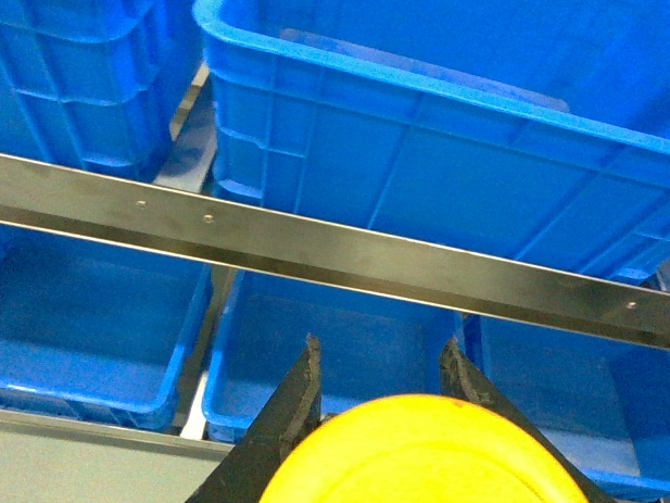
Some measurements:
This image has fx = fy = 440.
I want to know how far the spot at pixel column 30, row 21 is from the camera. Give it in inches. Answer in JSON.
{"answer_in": 10.3}
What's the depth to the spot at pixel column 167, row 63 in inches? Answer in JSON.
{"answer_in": 14.3}
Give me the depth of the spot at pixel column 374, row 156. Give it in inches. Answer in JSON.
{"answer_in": 12.2}
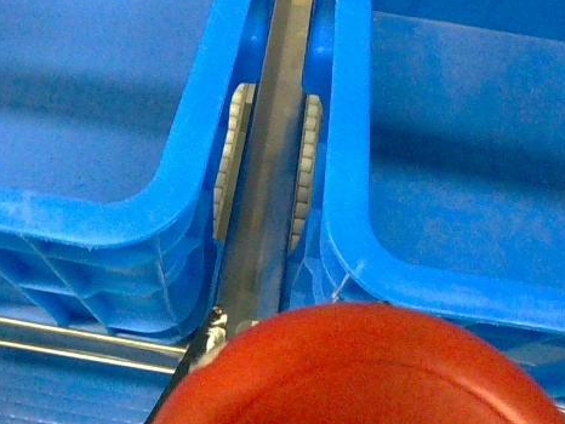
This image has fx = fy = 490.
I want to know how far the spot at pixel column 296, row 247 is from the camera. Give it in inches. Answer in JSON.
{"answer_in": 11.3}
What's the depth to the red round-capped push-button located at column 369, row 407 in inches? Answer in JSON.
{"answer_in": 2.3}
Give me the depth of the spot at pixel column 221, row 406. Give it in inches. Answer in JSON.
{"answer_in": 2.3}
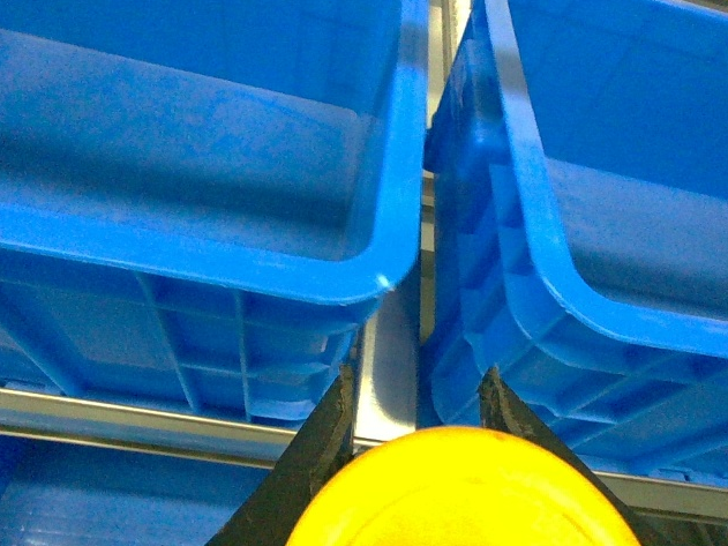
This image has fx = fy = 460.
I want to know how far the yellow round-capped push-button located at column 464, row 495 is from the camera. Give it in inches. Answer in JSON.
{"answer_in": 2.3}
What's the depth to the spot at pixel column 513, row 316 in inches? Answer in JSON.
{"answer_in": 6.7}
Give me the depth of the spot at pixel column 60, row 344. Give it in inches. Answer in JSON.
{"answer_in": 7.7}
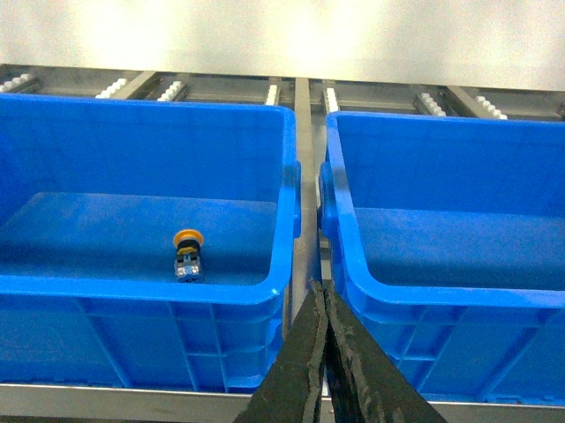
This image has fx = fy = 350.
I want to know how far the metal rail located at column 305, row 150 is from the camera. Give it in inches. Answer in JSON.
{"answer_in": 27.5}
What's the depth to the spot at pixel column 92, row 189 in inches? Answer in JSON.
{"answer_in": 22.3}
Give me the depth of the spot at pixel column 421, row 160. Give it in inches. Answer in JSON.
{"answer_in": 20.4}
